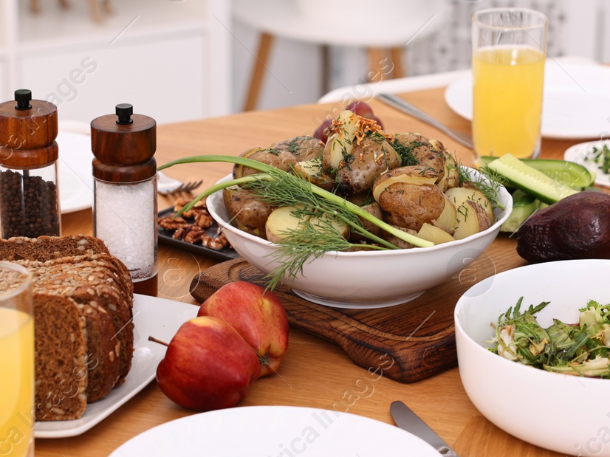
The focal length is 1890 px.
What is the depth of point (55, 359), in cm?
132.6
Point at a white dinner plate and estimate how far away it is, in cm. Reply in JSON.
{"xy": [97, 411], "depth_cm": 134.6}
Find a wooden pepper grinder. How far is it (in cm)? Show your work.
Pixel: (128, 192)
Opposite edges: (116, 106), (142, 293)
Span in the image = sqrt((142 - 116)^2 + (293 - 106)^2) = 189 px
True span: about 15.2 cm
Distance = focal length * true span / span in the image = 1890 * 15.2 / 189 = 152.0 cm
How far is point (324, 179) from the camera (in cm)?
148.6
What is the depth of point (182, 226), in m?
1.667
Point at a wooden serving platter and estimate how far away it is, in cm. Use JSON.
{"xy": [388, 326], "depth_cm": 146.4}
